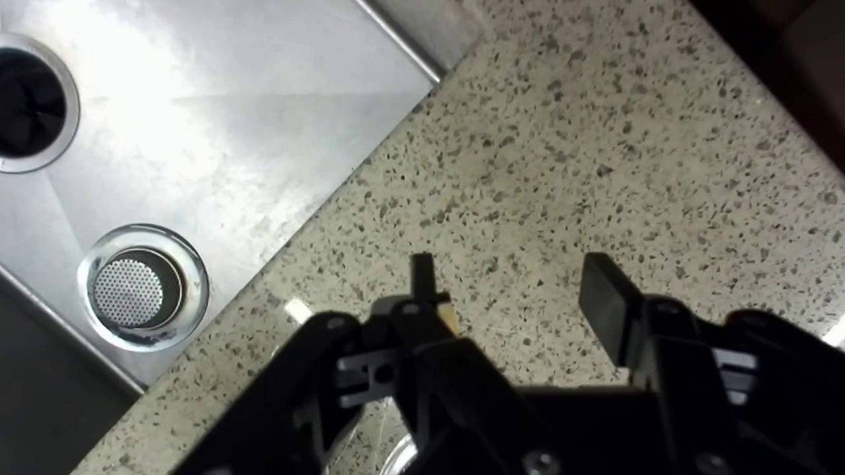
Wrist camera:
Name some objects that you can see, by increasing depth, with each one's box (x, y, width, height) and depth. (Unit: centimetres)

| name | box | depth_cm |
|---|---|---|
| stainless steel sink | [0, 279, 139, 196] | 36.5 |
| metal sink strainer | [78, 224, 131, 128] | 39.7 |
| stainless steel sink | [0, 0, 443, 394] | 41.3 |

